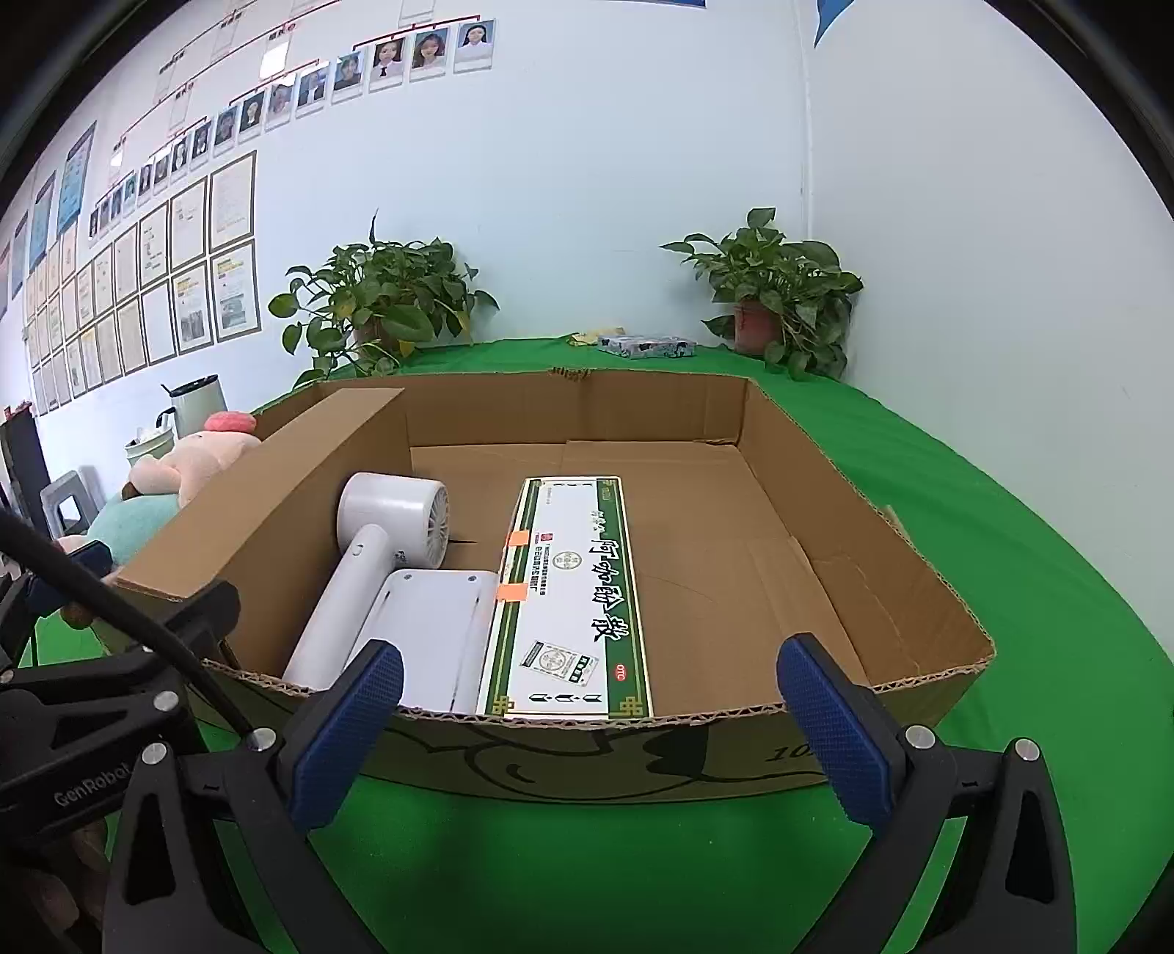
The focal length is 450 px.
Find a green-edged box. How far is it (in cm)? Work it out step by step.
Location: (577, 602)
Endpoints: (497, 597), (636, 597)
Span in the image = 636 − 497 = 139 px
Actual span ≈ 6.1 cm
Depth = focal length × actual span ÷ span in the image = 450 × 6.1 ÷ 139 = 19.7 cm
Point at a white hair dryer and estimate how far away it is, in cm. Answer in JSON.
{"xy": [382, 551], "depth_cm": 22.6}
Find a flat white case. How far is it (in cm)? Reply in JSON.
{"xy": [434, 632], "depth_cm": 19.0}
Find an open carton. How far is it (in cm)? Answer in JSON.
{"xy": [812, 489], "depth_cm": 27.1}
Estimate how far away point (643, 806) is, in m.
0.15
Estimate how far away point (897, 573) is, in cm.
17.5
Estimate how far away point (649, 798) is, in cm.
14.2
